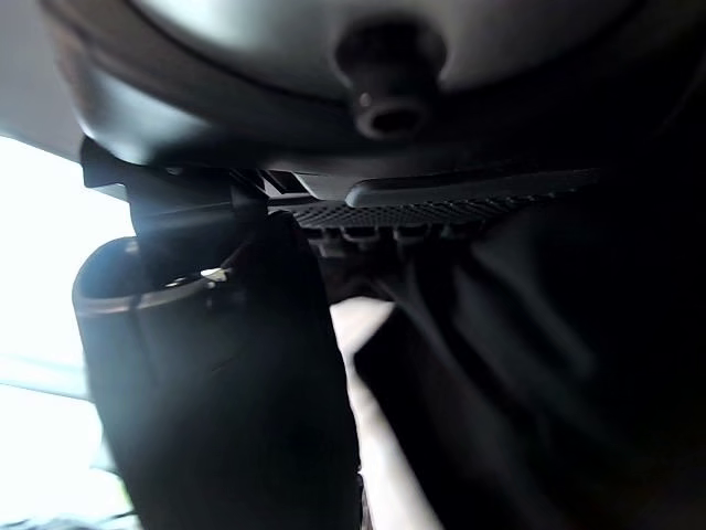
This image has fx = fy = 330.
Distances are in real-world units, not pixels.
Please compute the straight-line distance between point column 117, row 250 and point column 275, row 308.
about 3.1 centimeters
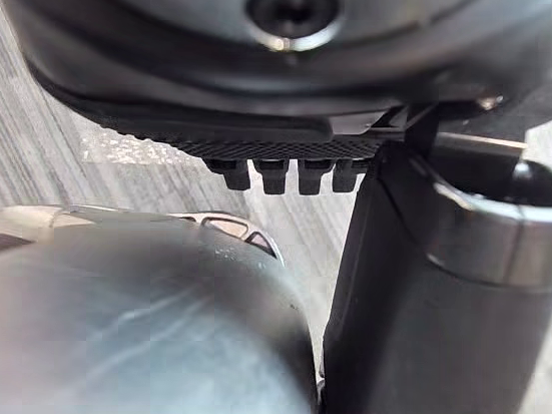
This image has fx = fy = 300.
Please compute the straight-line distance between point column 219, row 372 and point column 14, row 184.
about 68.2 centimeters
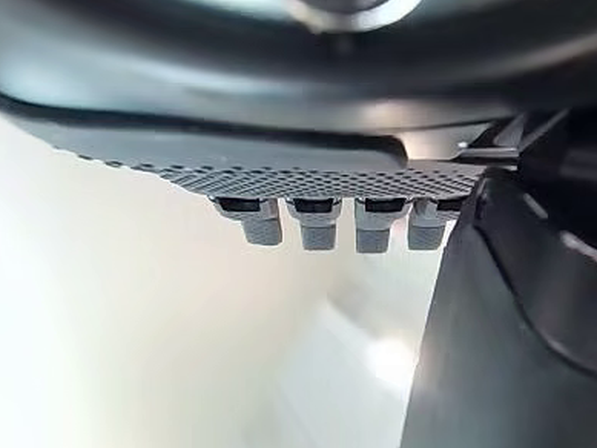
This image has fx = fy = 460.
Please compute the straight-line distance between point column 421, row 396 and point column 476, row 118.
about 4.2 centimeters
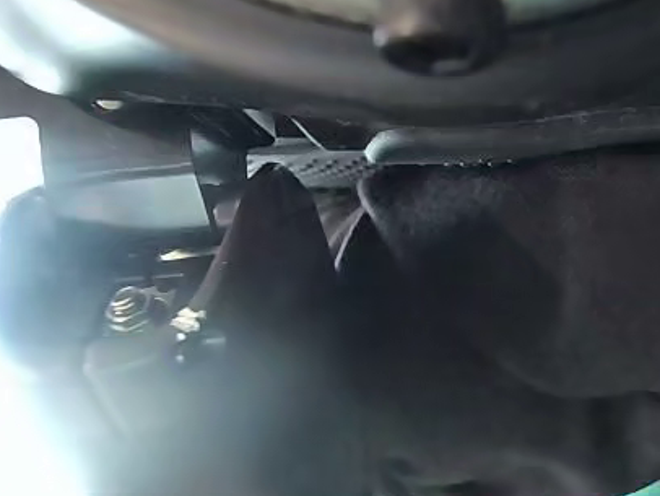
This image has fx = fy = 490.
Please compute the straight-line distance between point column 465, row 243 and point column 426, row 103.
about 4.0 centimeters
